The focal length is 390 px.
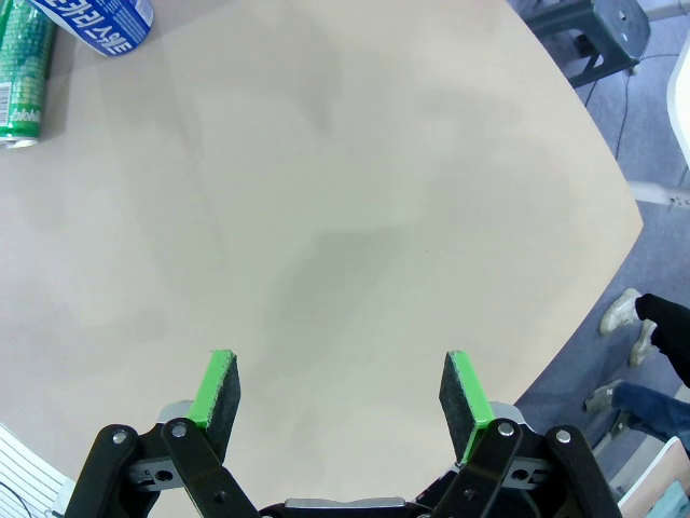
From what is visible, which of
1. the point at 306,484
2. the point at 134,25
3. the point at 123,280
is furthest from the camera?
the point at 306,484

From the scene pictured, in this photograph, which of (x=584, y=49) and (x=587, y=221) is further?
(x=584, y=49)

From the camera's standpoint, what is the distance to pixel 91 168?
0.745ft

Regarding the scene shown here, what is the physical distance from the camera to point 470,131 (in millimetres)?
279

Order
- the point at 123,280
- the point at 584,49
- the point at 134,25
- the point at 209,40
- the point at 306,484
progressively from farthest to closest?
the point at 584,49 → the point at 306,484 → the point at 123,280 → the point at 209,40 → the point at 134,25

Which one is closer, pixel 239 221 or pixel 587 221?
pixel 239 221

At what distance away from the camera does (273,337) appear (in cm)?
28.4

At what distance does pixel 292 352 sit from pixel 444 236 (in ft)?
0.48

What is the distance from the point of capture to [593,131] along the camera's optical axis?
0.30 m

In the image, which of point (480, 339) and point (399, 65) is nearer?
point (399, 65)

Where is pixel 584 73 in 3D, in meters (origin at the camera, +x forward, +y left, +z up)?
(0.974, -0.766, 0.620)

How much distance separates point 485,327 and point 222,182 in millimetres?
244

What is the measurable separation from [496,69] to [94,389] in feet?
1.38

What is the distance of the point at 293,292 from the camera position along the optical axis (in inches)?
11.01

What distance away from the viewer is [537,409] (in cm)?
154.0

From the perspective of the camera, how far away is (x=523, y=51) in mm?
272

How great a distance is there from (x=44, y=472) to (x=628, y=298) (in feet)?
6.46

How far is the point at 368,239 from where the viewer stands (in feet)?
0.93

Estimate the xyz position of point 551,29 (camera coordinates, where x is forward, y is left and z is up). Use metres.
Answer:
(0.913, -0.626, 0.725)

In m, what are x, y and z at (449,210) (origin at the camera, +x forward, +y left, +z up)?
(0.290, -0.079, 0.043)

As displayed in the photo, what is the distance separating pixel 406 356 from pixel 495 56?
25.9cm

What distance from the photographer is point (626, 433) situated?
1886 mm

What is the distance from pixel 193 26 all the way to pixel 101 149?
0.353 feet
